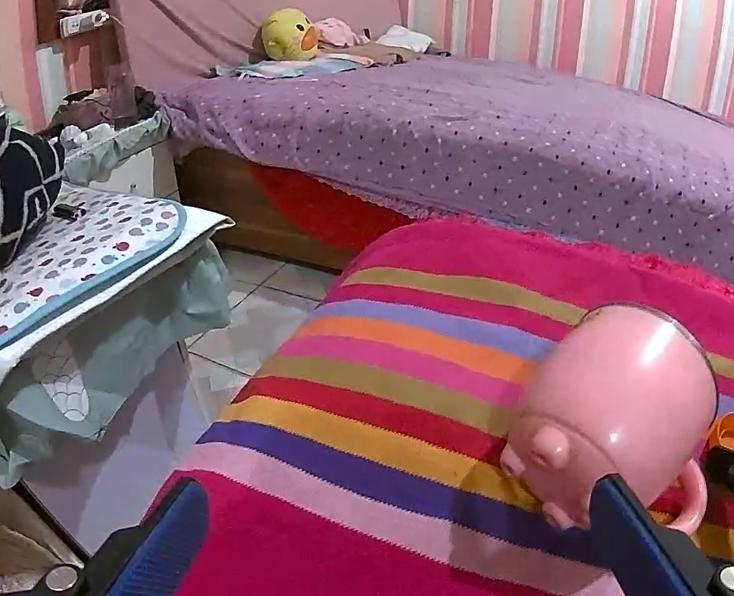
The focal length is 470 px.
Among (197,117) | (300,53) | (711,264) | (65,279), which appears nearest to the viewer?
(65,279)

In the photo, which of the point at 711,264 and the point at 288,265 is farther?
the point at 288,265

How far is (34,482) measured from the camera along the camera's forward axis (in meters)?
0.432

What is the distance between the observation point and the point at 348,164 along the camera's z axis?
1017 mm

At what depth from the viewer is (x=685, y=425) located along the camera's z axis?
140 mm

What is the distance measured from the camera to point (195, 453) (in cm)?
21.2

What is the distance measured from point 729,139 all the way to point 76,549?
2.024m

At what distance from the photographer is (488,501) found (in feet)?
0.578

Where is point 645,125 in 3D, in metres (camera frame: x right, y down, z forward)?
(0.759, -0.507, 1.077)

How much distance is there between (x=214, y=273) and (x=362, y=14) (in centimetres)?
221.1

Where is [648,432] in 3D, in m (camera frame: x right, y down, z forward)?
(0.098, 0.044, 0.136)

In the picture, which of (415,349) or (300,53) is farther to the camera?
(300,53)

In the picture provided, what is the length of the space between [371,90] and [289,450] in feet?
3.764

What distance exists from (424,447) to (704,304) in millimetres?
231

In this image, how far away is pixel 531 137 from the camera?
2.783ft

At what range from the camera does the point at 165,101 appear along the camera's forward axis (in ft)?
3.805

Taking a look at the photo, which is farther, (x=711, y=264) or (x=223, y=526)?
(x=711, y=264)

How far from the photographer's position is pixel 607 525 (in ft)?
0.294

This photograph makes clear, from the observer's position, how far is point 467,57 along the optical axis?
213.1 centimetres

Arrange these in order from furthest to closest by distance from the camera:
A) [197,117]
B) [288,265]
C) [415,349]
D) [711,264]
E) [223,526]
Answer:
[288,265], [197,117], [711,264], [415,349], [223,526]

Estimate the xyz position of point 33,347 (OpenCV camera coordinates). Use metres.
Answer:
(-0.303, 0.034, 0.345)

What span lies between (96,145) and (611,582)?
1.207 metres

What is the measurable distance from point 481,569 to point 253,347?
38.29 inches
